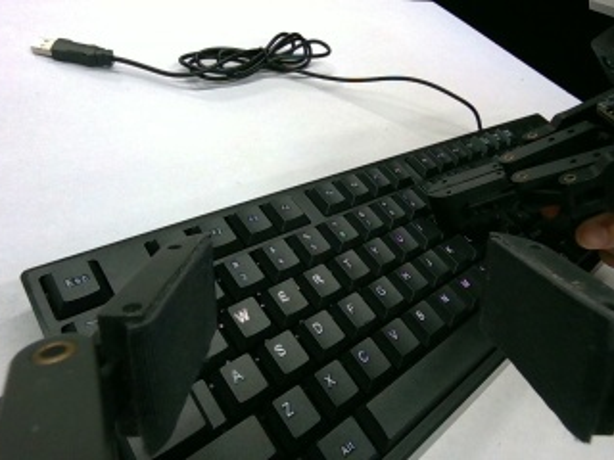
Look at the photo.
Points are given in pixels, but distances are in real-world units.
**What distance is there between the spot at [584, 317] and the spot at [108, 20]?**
36.1 cm.

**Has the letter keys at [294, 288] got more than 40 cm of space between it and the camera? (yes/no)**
No.

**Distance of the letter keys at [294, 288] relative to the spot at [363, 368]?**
4.2 cm.

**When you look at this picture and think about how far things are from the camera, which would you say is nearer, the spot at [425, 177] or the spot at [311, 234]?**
The spot at [311, 234].

